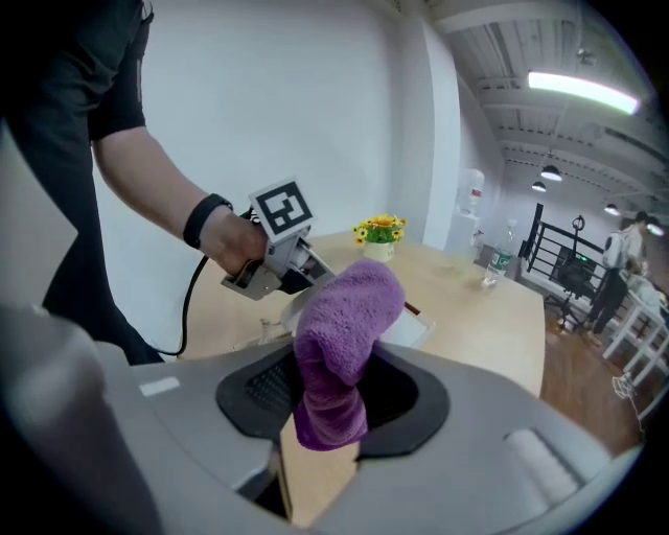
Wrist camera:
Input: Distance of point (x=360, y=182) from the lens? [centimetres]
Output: 91.6 cm, roughly.
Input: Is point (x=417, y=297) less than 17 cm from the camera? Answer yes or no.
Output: no
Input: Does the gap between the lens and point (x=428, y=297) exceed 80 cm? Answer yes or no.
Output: no
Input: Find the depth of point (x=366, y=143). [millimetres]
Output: I'd estimate 827 mm.
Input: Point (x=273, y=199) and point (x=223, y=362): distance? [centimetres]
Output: About 16.3 cm, straight-line.
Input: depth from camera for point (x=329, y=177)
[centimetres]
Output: Maybe 80.4 cm.
